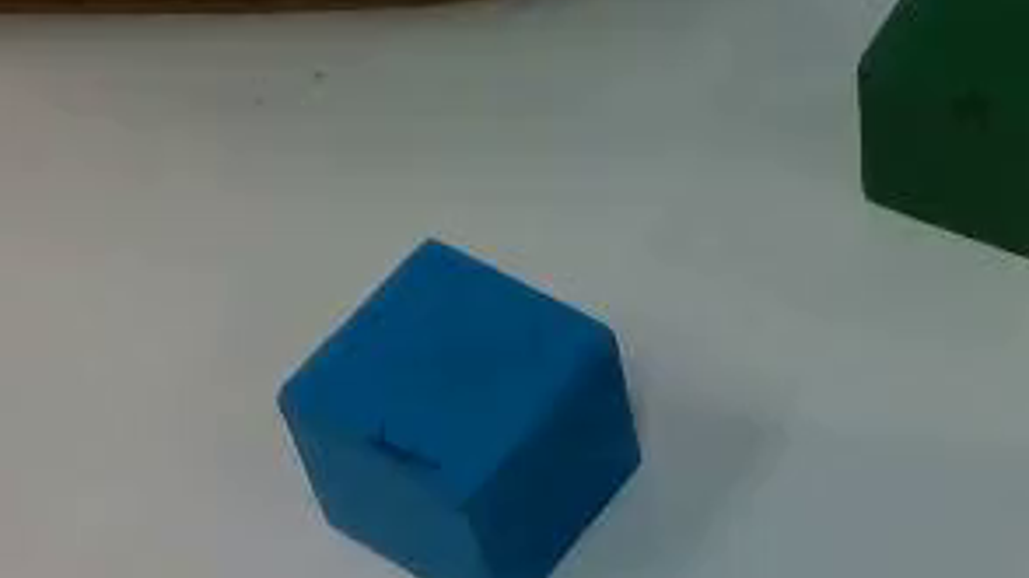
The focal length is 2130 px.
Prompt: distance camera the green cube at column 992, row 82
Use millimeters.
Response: 467 millimeters.

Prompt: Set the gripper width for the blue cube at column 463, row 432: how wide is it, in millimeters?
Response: 65 millimeters.

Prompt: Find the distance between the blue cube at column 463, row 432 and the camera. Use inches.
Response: 16.4 inches.

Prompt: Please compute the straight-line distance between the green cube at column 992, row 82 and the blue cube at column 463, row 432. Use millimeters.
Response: 139 millimeters.

